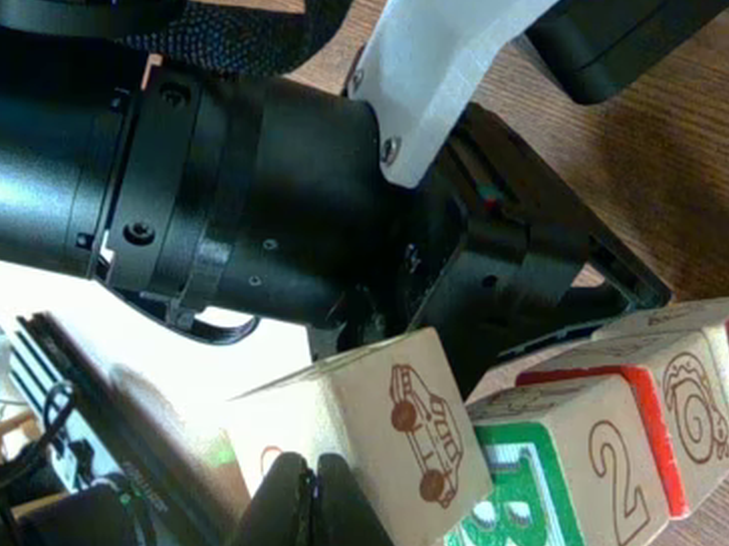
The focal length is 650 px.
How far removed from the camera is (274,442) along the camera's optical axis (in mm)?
108

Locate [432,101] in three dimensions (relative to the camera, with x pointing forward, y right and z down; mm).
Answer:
(122, 13, -32)

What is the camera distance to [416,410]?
111mm

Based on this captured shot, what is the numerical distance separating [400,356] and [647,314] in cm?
10.5

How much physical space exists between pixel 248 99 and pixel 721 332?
122 mm

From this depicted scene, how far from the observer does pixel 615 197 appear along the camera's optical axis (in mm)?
216

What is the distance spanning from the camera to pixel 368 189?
0.138 meters

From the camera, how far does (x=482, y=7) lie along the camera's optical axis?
11.7 centimetres

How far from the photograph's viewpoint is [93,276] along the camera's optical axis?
0.134m

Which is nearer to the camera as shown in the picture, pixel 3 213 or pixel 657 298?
pixel 3 213

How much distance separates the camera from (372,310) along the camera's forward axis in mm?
139

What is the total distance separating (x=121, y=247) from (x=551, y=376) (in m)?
0.096

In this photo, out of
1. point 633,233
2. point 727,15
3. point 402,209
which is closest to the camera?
point 402,209

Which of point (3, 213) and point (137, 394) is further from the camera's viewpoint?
point (137, 394)

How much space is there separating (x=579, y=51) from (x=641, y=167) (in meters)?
0.100

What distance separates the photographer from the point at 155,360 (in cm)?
39.9

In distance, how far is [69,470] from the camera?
42.8cm

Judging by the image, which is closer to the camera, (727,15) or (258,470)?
(258,470)

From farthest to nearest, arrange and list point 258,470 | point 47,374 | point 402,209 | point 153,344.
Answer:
1. point 47,374
2. point 153,344
3. point 402,209
4. point 258,470

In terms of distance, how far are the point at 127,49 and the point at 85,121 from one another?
1.7 cm

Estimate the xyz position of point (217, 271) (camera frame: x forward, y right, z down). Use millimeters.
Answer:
(134, -31, 0)

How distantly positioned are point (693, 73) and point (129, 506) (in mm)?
359

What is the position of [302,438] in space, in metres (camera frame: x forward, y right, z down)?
(0.105, -0.010, 0.026)
